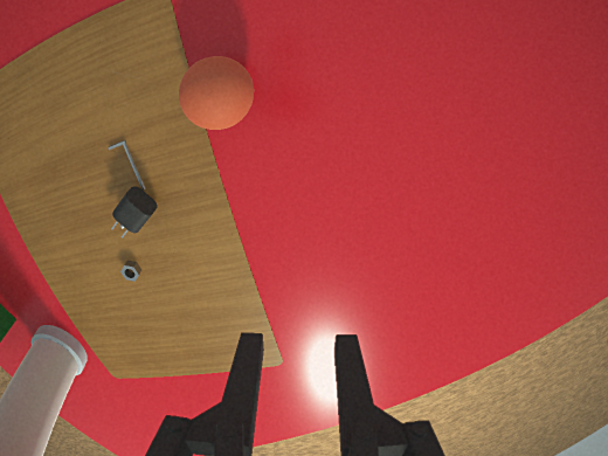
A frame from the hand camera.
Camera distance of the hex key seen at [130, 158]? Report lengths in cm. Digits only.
29.1
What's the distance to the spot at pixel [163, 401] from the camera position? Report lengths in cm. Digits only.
47.7
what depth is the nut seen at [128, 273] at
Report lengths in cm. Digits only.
34.9
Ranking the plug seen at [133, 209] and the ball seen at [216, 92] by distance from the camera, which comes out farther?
plug
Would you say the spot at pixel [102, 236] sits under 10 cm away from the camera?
no
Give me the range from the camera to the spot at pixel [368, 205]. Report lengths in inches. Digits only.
13.0
